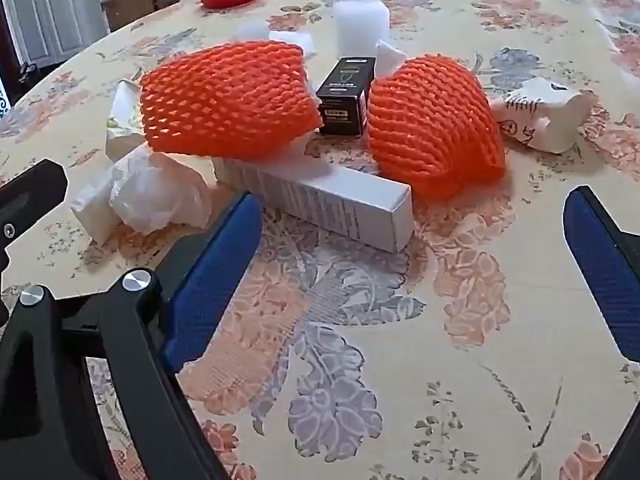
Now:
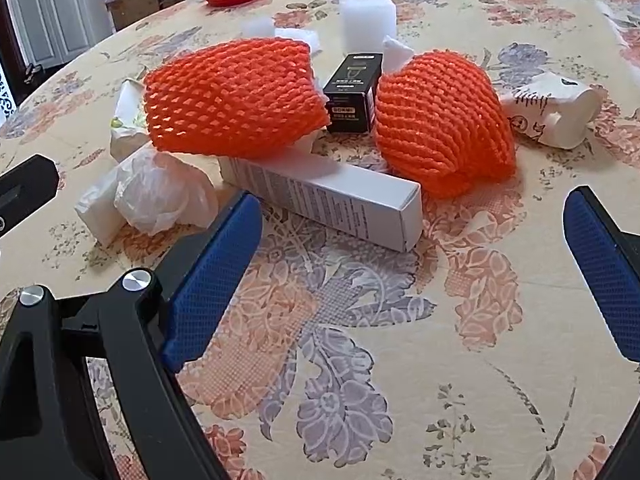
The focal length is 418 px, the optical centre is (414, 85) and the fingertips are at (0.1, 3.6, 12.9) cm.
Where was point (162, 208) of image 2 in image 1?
[157, 208]
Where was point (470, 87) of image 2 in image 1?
[460, 91]
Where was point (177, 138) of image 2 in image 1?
[173, 139]
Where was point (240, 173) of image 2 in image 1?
[234, 174]
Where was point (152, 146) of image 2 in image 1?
[147, 147]
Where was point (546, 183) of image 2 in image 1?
[535, 186]
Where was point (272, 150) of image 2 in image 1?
[266, 151]
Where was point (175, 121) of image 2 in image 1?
[170, 122]
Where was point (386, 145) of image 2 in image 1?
[377, 147]
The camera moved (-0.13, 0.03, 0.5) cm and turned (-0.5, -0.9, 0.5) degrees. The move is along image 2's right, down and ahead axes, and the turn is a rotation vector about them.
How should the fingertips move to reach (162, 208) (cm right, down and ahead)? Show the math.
In image 1: (157, 208)
Lens distortion: too large to triangulate
Depth by eye ≈ 21.4 cm
Right of the camera ≈ -15.4 cm
Down from the camera ≈ 7.6 cm
Offset = (right, down, depth) - fingertips = (-15.4, 7.6, 21.4) - (0.1, 3.6, 12.9) = (-15.5, 4.0, 8.5) cm
If I closed now, would that point be between the fingertips? no
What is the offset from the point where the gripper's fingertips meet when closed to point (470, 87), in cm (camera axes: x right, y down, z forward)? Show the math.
In image 1: (460, 91)
Lens distortion: small
Without the rotation = (460, 91) rotated by (0.5, 0.9, -0.5) degrees = (467, 87)
Parallax in x = 467 - 470 = -3 px, too small to triangulate
Depth by eye ≈ 29.4 cm
Right of the camera = (x - centre x) × depth / focal length = (470 - 414) × 29.4 / 418 = 3.9 cm
Down from the camera = (y - centre y) × depth / focal length = (87 - 85) × 29.4 / 418 = 0.1 cm
Offset = (right, down, depth) - fingertips = (3.9, 0.1, 29.4) - (0.1, 3.6, 12.9) = (3.8, -3.5, 16.5) cm
If I closed now, would that point be between the fingertips? no
